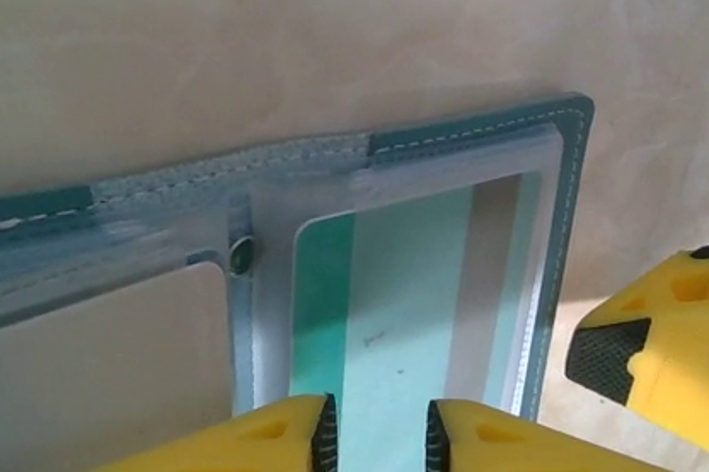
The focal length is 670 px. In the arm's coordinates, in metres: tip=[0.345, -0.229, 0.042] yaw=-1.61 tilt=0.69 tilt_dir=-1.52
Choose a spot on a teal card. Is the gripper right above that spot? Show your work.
Teal card: at (406, 299)
Where the gripper would land: (319, 373)
Gap right in the image: about 0.018 m
Gap up in the image: about 0.007 m
Image right, in the arm's axes = (cos(yaw), sin(yaw)) = (cos(-1.61), sin(-1.61)) = (-0.039, -0.999)
Image up, in the arm's axes = (-sin(yaw), cos(yaw)) = (0.999, -0.039)
Move = gap right * image right + gap up * image up = 0.018 * (-0.039, -0.999) + 0.007 * (0.999, -0.039) = (0.006, -0.018) m
Goal = tip + move = (0.345, -0.229) + (0.006, -0.018) = (0.351, -0.247) m
Length of the move = sqrt(0.006^2 + (-0.018)^2) = 0.019 m
Lined up (within 0.02 m)? 0.019 < 0.02, so yes
